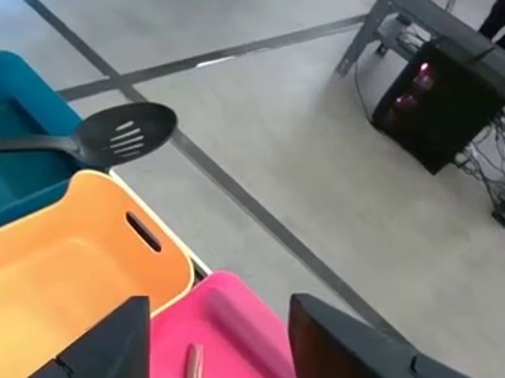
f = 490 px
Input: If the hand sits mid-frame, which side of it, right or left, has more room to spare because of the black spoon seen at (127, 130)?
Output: right
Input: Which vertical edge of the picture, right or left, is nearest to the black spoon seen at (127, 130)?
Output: left
